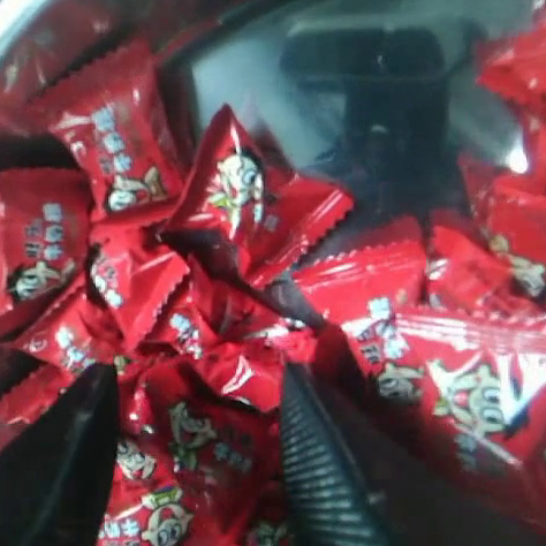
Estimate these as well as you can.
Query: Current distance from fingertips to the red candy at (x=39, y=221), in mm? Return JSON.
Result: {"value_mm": 54}
